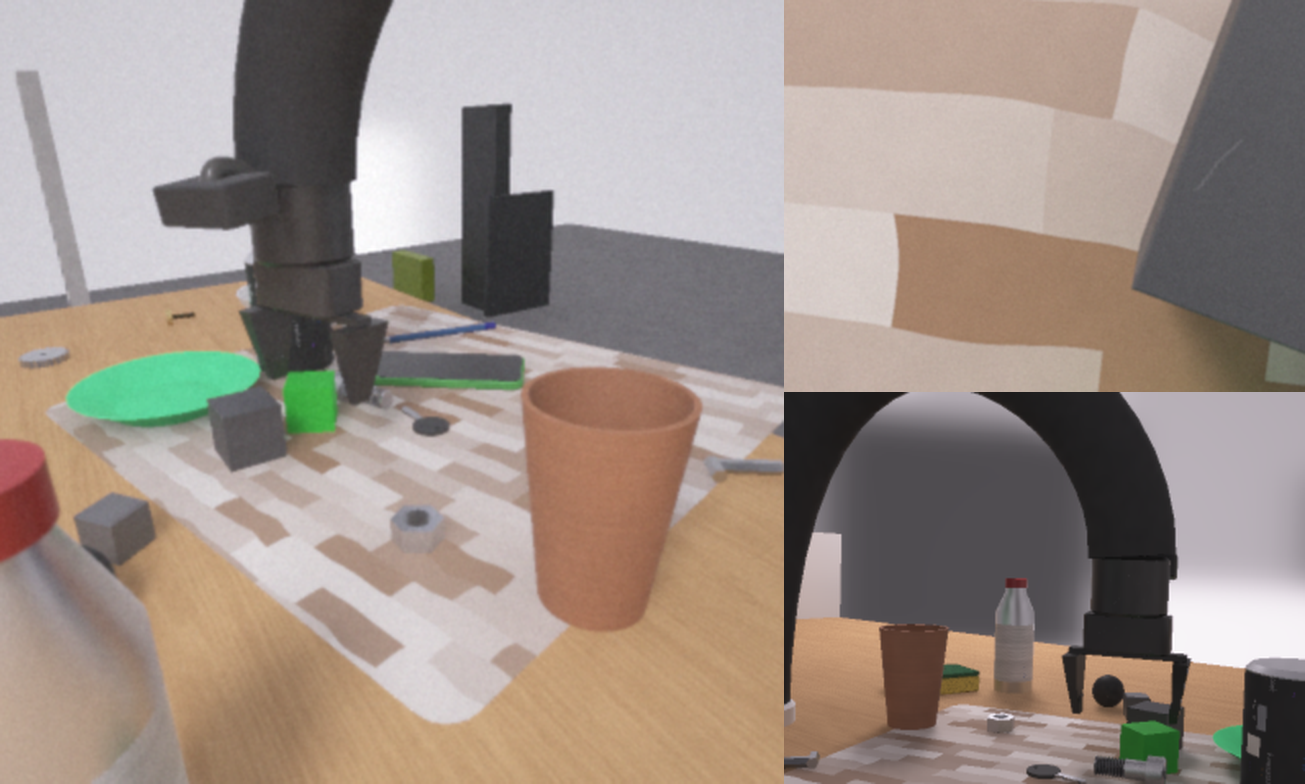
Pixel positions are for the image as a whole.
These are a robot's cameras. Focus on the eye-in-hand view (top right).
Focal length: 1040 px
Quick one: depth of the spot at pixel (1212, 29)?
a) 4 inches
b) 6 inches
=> b
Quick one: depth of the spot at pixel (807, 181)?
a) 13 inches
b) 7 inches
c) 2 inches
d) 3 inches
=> b
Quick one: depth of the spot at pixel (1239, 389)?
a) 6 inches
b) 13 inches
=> a
